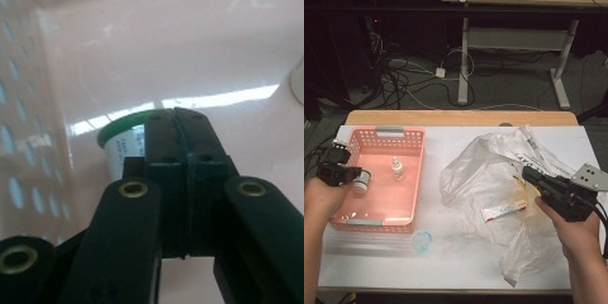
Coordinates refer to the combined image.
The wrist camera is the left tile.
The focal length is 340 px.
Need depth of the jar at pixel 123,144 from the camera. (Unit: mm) 123 mm, roughly.
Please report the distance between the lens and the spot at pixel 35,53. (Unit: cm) Around 15.8 cm.
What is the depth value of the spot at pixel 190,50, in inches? It's roughly 7.1 in from the lens.
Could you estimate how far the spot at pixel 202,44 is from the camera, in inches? Somewhere near 7.1 in.
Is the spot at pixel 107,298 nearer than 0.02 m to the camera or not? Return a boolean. False
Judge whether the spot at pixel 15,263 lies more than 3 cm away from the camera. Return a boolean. True
